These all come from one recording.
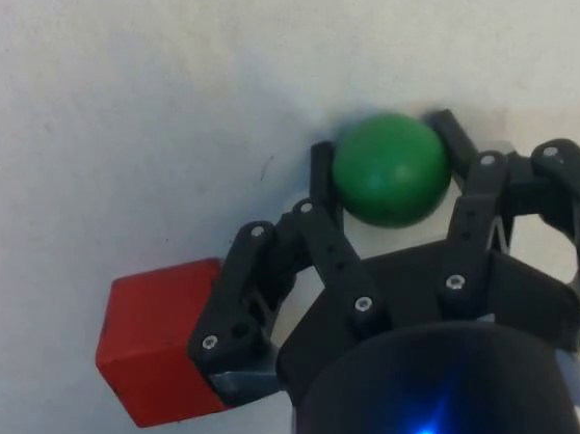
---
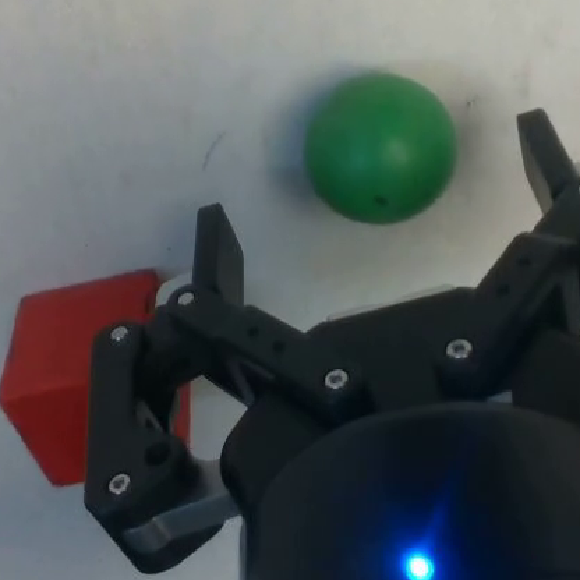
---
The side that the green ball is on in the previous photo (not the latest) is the right.
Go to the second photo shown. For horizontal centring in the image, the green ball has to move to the left.
